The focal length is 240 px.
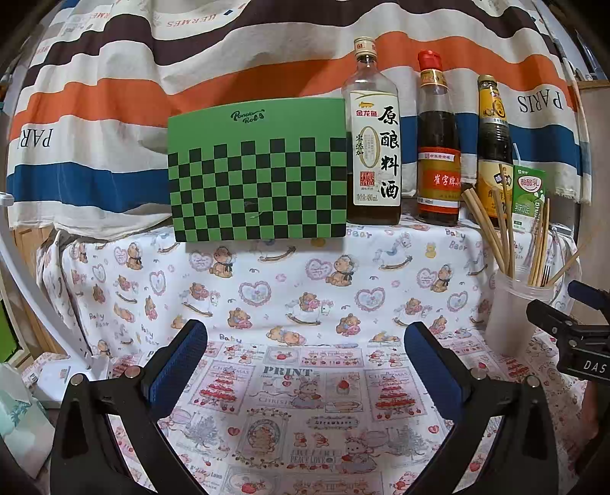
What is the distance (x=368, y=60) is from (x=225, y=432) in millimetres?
433

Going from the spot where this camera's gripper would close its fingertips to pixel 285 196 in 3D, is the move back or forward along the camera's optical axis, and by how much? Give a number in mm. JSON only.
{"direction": "forward", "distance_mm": 75}

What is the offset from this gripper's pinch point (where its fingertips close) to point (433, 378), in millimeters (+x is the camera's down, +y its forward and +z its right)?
(14, -59, 51)

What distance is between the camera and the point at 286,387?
0.21 meters

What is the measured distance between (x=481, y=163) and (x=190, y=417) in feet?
1.56

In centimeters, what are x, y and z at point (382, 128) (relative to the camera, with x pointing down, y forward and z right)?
(-14.4, 23.0, 9.0)

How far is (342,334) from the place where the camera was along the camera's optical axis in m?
0.28

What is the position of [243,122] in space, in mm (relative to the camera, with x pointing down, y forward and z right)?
(-118, 181, -54)

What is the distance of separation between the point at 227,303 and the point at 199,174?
5.82 inches

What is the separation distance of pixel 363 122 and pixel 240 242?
191 millimetres

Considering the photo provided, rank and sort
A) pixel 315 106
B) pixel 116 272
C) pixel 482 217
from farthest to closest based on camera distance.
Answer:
pixel 116 272 → pixel 482 217 → pixel 315 106

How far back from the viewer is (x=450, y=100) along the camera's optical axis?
226 millimetres

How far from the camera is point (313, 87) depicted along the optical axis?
294mm

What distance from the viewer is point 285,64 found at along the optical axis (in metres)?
0.24

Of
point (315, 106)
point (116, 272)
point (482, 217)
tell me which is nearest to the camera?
point (315, 106)

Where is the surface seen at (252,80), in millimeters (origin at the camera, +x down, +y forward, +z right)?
(-233, 244, -68)

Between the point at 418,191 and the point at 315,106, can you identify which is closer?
the point at 315,106

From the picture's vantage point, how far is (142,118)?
0.22 metres

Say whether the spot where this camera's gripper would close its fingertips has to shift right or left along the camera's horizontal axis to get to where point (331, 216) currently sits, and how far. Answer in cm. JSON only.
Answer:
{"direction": "right", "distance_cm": 2.5}

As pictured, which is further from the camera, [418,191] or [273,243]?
[418,191]

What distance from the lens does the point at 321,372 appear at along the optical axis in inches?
9.14

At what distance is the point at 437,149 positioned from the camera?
23.9 cm

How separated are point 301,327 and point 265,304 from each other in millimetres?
53

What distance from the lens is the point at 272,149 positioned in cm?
19.0

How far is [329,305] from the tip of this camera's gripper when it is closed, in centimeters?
14.1

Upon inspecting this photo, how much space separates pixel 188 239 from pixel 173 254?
0.145ft
